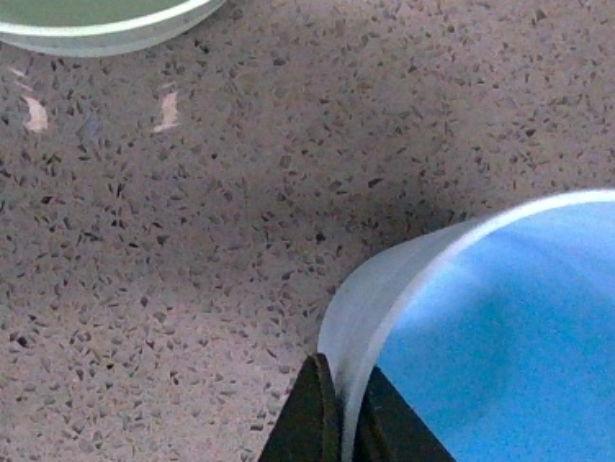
Query: What's the depth of the spot at x=157, y=158 in this frame in millimetres?
Result: The spot at x=157, y=158 has a depth from the camera of 174 mm.
Query: distance from the spot at x=157, y=158 to the spot at x=439, y=221 in millimetres?
Result: In the real scene, the spot at x=157, y=158 and the spot at x=439, y=221 are separated by 81 mm, point to point.
Query: The spot at x=277, y=217 is how far from the camera in millimetres?
Result: The camera is separated from the spot at x=277, y=217 by 179 mm.
Query: Tell me the distance from the viewpoint to the spot at x=206, y=82. Give it in millimetres.
Result: The camera sees the spot at x=206, y=82 at a depth of 179 mm.
Query: Along the viewing direction, how far away is the spot at x=275, y=189 in millimetres?
Result: The estimated depth of the spot at x=275, y=189 from the camera is 180 mm.
Query: Please compute the straight-line distance between the spot at x=277, y=217 and the spot at x=206, y=82. Give it in millimetres.
Result: The vector from the spot at x=277, y=217 to the spot at x=206, y=82 has a length of 42 mm.
Query: Distance of the spot at x=439, y=221 from the lens in millimetres?
Result: The camera sees the spot at x=439, y=221 at a depth of 189 mm.
